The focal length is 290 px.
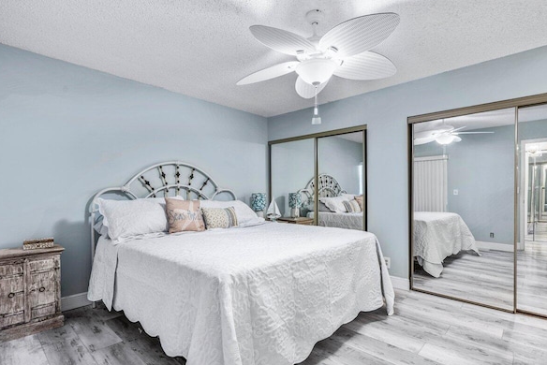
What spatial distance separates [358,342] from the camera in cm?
222

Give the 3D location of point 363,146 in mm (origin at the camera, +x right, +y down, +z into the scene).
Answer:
(1157, -462, 3746)

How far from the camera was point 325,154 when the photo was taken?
167 inches

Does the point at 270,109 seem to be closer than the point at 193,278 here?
No

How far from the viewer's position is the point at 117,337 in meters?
2.28

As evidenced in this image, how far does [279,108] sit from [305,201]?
1.48 meters

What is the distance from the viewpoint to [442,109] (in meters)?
3.15

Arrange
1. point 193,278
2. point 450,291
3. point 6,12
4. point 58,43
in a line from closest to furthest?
1. point 193,278
2. point 6,12
3. point 58,43
4. point 450,291

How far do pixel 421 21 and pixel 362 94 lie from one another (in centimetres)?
161

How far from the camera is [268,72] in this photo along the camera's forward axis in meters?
2.33

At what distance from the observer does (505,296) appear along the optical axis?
2.81 m

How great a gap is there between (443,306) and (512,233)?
963 millimetres

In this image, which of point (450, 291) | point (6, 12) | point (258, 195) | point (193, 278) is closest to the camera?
point (193, 278)

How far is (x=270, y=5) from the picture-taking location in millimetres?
1958

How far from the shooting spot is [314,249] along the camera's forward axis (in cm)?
214

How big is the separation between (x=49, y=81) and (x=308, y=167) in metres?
3.22

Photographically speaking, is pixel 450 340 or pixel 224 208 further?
pixel 224 208

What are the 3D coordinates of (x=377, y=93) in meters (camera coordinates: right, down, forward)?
(1.29, -1.11, 3.63)

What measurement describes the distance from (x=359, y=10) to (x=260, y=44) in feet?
2.69

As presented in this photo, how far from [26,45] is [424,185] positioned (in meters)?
4.10

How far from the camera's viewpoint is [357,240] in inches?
100

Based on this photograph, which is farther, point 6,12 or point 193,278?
point 6,12

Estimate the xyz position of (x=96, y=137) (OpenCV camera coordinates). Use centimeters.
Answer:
(-183, -47, 303)
